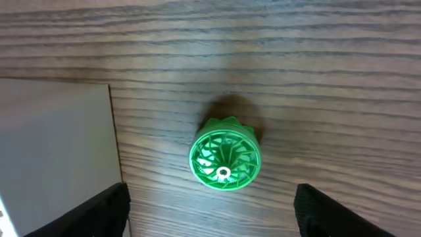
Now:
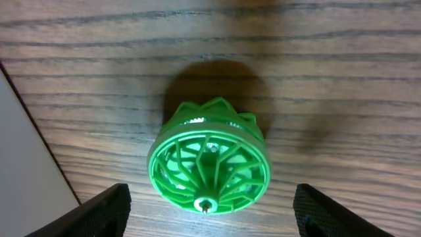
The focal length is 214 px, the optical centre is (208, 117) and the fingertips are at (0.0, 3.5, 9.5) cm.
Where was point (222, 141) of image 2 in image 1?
[234, 137]
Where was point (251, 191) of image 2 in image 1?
[249, 172]
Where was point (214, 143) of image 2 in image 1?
[229, 138]
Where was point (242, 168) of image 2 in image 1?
[244, 153]
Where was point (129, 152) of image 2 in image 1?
[171, 151]
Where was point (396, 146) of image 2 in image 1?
[340, 153]
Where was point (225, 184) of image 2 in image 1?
[234, 162]
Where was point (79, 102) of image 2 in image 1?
[146, 115]
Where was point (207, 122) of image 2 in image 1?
[226, 126]
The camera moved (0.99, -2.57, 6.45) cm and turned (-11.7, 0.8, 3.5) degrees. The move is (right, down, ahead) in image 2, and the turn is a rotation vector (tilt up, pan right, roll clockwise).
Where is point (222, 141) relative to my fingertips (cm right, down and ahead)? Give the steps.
Match in image 1: (234, 137)
Lens distortion: small
Without the rotation = (234, 137) rotated by (11.7, -0.8, -3.5) degrees = (231, 92)
Shift in y = 92 - 141 = -49 px
Pixels from centre = 92 - 117 = -25 px
Depth = (focal length * move down - pixels from centre * move ahead) / shift = (214 * (-2.57) - (-25) * 6.45) / (-49) = (-549.98 - (-161.25)) / (-49) = -388.73 / (-49) = 7.9 cm
Right of the camera = (x - centre x) * depth / focal length = (222 - 208) * 7.9 / 214 = 0.5 cm
Down from the camera = (y - centre y) * depth / focal length = (141 - 117) * 7.9 / 214 = 0.9 cm
From the fingertips = (right, down, depth) - fingertips = (0.5, 0.9, 7.9) - (0.0, 3.5, 9.5) = (0.5, -2.6, -1.6) cm
Between the fingers? no
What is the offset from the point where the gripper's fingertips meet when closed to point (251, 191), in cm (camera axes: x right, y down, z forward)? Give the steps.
Match in image 1: (249, 172)
Lens distortion: small
Without the rotation = (249, 172) rotated by (11.7, -0.8, -3.5) degrees = (247, 125)
Shift in y = 125 - 191 = -66 px
Pixels from centre = 125 - 117 = 8 px
Depth = (focal length * move down - pixels from centre * move ahead) / shift = (214 * (-2.57) - 8 * 6.45) / (-66) = (-549.98 - 51.6) / (-66) = -601.58 / (-66) = 9.1 cm
Right of the camera = (x - centre x) * depth / focal length = (251 - 208) * 9.1 / 214 = 1.8 cm
Down from the camera = (y - centre y) * depth / focal length = (191 - 117) * 9.1 / 214 = 3.1 cm
From the fingertips = (right, down, depth) - fingertips = (1.8, 3.1, 9.1) - (0.0, 3.5, 9.5) = (1.8, -0.4, -0.4) cm
Between the fingers? yes
